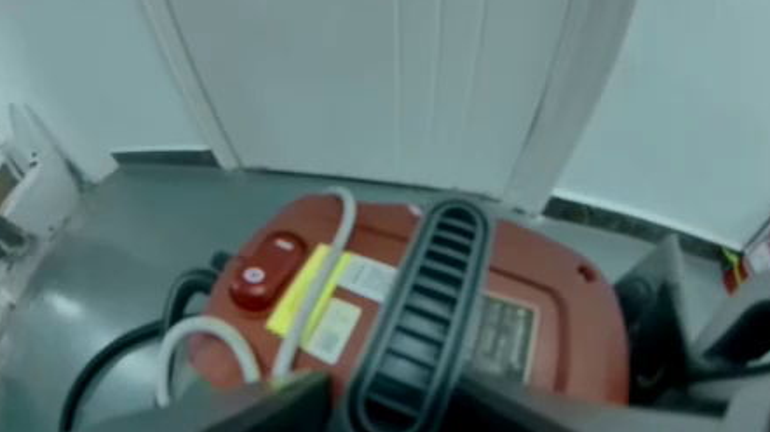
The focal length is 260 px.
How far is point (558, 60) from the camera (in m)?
0.388
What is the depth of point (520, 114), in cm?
50.9
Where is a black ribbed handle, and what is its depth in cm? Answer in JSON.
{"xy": [413, 303], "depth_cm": 9.0}
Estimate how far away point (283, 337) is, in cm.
12.6
